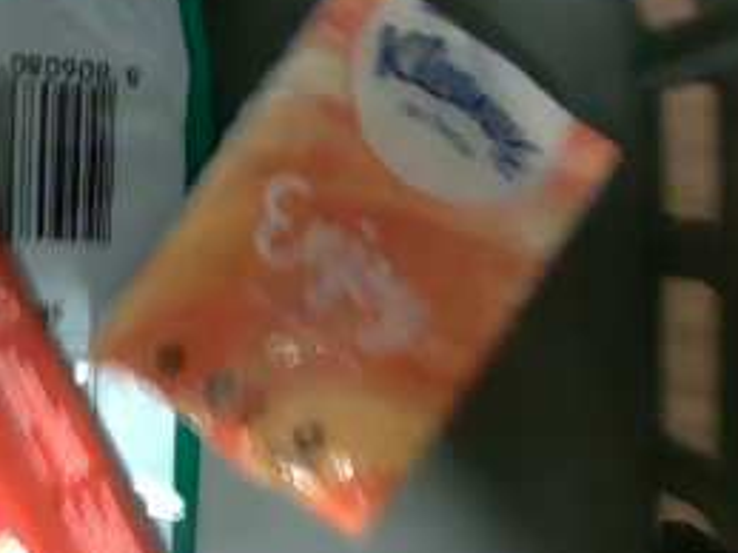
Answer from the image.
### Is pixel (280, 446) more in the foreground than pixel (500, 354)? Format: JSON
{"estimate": true}

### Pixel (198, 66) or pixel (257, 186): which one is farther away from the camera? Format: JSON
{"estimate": "pixel (198, 66)"}

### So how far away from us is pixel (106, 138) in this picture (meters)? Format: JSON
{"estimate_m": 0.151}

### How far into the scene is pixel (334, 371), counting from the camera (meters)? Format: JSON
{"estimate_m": 0.136}

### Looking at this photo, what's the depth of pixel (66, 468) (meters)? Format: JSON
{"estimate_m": 0.146}

